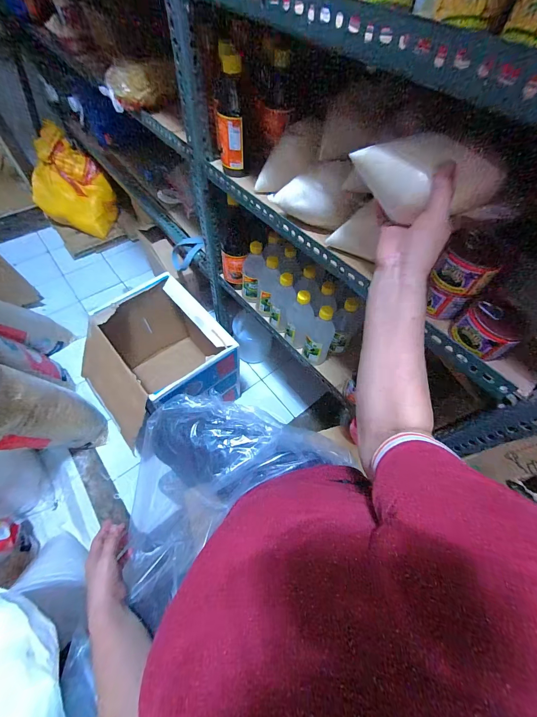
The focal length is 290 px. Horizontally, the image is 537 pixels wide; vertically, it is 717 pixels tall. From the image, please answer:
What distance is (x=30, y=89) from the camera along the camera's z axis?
3.962 feet

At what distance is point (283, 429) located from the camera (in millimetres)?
587

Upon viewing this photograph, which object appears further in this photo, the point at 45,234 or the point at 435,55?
the point at 45,234

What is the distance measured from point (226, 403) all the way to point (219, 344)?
0.260 metres

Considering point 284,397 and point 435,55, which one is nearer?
point 435,55

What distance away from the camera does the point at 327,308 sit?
607 mm

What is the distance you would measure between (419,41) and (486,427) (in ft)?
1.436

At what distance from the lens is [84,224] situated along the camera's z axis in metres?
1.450

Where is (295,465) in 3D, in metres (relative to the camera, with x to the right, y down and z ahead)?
(0.047, 0.188, 0.509)

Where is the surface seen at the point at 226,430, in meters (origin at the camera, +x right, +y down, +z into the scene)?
(-0.079, 0.136, 0.549)

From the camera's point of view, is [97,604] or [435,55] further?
[97,604]

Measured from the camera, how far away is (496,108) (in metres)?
0.229

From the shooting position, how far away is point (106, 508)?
0.874 m

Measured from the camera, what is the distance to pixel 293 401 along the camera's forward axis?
43.42 inches

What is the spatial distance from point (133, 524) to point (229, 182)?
695 mm

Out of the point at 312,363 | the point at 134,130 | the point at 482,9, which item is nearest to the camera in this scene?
the point at 482,9

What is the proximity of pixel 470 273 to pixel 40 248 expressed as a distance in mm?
1766

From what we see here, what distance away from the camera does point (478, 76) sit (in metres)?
0.226

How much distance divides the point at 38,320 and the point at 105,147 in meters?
0.775

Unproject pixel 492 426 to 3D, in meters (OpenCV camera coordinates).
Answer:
(0.309, 0.094, 0.401)

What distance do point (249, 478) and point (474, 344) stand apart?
0.403 m

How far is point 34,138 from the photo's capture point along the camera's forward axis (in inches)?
51.76

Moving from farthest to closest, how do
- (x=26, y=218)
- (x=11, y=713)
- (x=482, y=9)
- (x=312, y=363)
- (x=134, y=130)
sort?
(x=26, y=218)
(x=134, y=130)
(x=312, y=363)
(x=11, y=713)
(x=482, y=9)
